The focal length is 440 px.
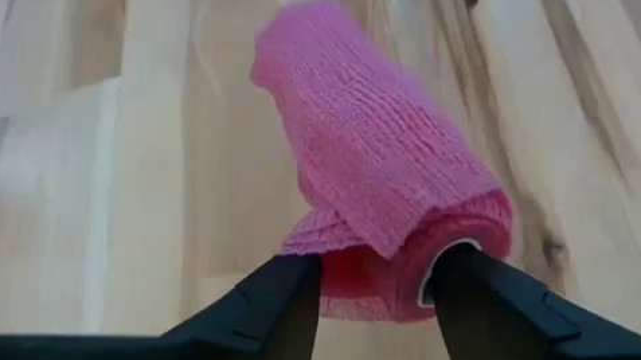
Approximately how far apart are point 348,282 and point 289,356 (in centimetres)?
3.4

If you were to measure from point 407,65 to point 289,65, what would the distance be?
71mm

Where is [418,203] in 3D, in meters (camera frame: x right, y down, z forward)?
(0.020, 0.005, 0.088)

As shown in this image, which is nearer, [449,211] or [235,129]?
[449,211]

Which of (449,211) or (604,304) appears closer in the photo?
(449,211)

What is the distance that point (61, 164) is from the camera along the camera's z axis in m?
0.21

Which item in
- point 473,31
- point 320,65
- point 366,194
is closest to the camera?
point 366,194

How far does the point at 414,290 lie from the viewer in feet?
0.32

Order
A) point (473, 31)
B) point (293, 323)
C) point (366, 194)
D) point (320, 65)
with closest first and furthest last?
point (293, 323)
point (366, 194)
point (320, 65)
point (473, 31)

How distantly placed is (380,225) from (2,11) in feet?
0.97

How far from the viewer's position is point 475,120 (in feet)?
0.53

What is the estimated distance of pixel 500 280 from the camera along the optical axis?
7.6 centimetres

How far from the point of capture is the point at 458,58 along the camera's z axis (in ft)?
0.56

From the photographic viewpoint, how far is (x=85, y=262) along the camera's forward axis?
0.19 m

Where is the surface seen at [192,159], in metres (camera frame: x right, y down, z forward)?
(-0.055, -0.009, 0.189)

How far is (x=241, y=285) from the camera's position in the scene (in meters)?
0.08

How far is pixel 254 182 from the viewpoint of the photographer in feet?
0.58

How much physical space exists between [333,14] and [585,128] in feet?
0.31

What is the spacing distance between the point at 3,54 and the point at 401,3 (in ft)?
0.75

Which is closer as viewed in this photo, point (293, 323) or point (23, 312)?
point (293, 323)

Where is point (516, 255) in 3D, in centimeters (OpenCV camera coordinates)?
(6.4, 2.5, 14.1)

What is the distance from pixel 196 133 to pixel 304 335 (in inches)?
5.15

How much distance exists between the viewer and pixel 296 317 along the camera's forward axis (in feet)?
0.25
